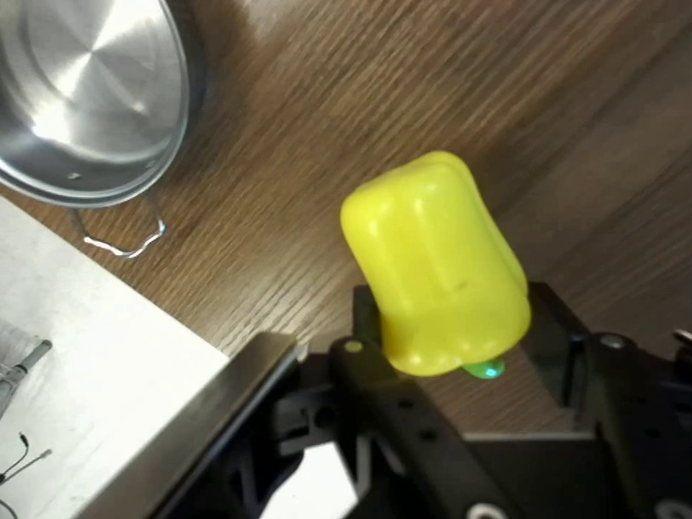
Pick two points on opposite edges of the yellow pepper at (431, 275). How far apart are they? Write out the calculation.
True size ≈ 4.6 cm
Opposite edges: (372, 295), (511, 249)
Size in the image = √((511 − 372)² + (295 − 249)²) = 146 px
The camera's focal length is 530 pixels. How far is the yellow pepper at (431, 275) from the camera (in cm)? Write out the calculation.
Depth = focal length × true size ÷ size in the image = 530 × 4.6 ÷ 146 = 16.7 cm
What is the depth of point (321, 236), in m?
0.239
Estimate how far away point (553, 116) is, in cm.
20.2
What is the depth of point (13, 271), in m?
1.178
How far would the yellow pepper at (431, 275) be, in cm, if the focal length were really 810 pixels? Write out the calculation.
Depth = focal length × true size ÷ size in the image = 810 × 4.6 ÷ 146 = 25.5 cm
